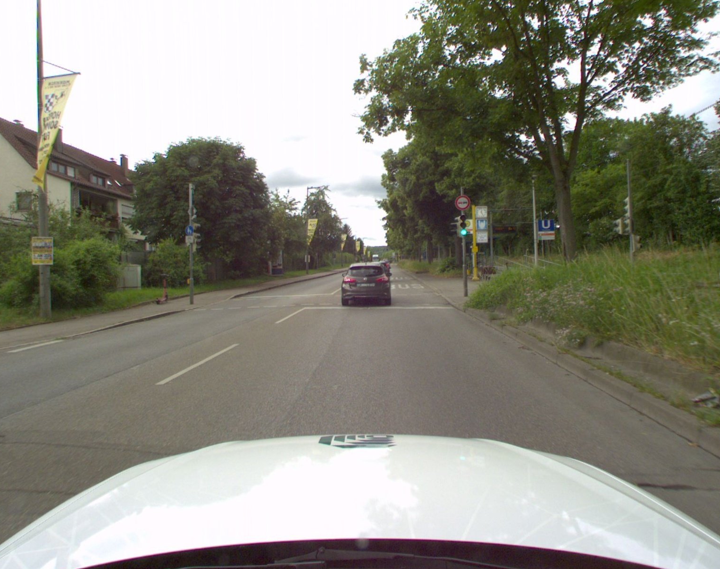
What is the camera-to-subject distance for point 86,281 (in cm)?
1637

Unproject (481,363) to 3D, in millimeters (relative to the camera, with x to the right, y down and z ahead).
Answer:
(1810, 1145, 6949)

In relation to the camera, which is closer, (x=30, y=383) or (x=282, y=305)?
(x=30, y=383)

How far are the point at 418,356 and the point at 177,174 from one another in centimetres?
2488

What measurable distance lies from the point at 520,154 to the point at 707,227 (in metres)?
23.8

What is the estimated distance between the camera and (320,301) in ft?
60.2

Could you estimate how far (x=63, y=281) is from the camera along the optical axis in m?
14.8

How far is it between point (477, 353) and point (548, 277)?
3.52m

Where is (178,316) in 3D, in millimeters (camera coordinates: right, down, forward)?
(-6252, 1050, 15589)

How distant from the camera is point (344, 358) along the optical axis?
745 centimetres

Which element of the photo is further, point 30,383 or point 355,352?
point 355,352

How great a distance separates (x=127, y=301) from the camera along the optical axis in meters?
18.3

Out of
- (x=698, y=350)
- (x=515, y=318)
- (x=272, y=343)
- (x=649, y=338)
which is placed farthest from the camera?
(x=515, y=318)

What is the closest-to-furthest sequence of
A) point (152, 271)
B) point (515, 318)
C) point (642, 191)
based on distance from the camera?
1. point (515, 318)
2. point (152, 271)
3. point (642, 191)

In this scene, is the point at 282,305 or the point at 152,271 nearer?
the point at 282,305

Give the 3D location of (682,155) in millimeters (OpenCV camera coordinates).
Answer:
(20458, -8143, 29193)

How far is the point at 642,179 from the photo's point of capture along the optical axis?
120 ft

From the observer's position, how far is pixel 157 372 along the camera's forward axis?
6821 mm

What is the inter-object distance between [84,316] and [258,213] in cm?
1568

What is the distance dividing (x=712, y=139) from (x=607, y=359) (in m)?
34.0

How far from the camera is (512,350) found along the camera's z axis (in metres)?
7.75

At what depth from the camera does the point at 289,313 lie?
14224mm

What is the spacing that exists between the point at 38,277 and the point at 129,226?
54.5ft
